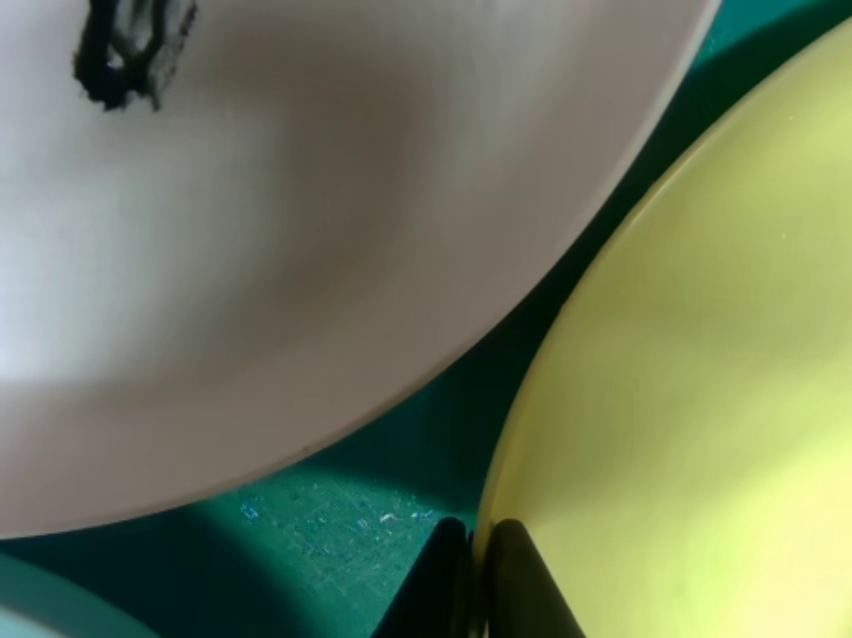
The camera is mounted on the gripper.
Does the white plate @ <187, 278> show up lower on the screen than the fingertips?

No

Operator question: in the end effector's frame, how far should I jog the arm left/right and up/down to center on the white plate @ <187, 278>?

Left by 3.9 centimeters, up by 4.3 centimeters

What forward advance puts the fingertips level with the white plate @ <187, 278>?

0.6 centimeters

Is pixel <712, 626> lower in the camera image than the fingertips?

Yes

